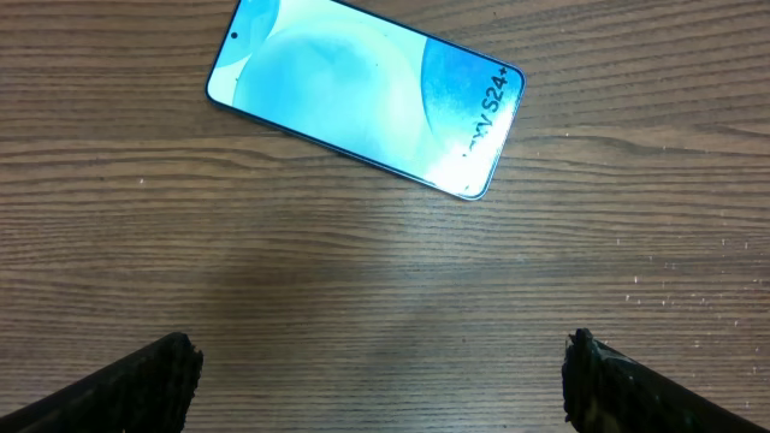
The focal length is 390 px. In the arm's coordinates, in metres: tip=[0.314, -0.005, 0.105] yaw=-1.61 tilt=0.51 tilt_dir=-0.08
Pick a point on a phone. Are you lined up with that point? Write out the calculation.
Phone: pixel (369, 88)
Spot straight below the gripper: (380, 291)
Gap right in the image ≈ -0.006 m
Gap up in the image ≈ 0.107 m
Image right, in the arm's axes = (cos(yaw), sin(yaw)) = (cos(-1.61), sin(-1.61)) = (-0.039, -0.999)
Image up, in the arm's axes = (-sin(yaw), cos(yaw)) = (0.999, -0.039)
Move = gap right * image right + gap up * image up = -0.006 * (-0.039, -0.999) + 0.107 * (0.999, -0.039) = (0.107, 0.002) m
Target = tip + move = (0.314, -0.005) + (0.107, 0.002) = (0.421, -0.003) m
Distance to move = sqrt(0.107^2 + 0.002^2) = 0.107 m
Lined up (within 0.02 m)? 0.107 >= 0.02, so no
